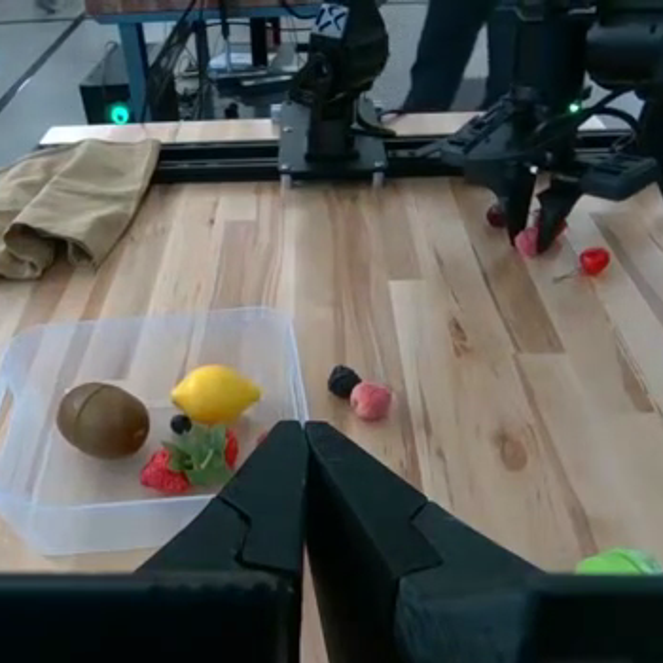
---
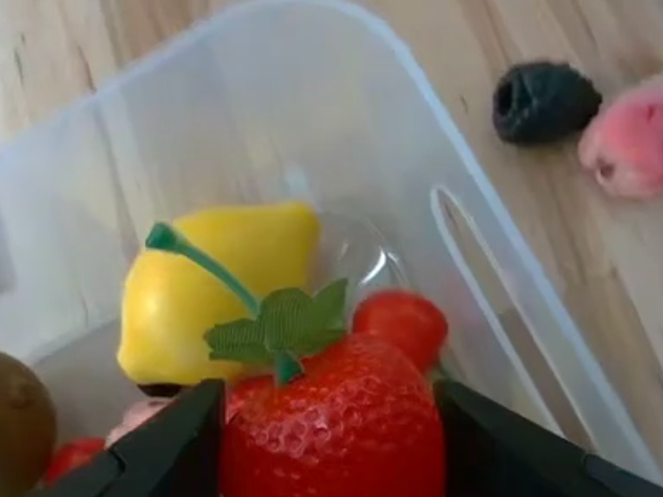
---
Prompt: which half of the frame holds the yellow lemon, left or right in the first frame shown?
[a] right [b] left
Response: b

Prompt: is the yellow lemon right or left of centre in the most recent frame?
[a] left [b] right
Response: a

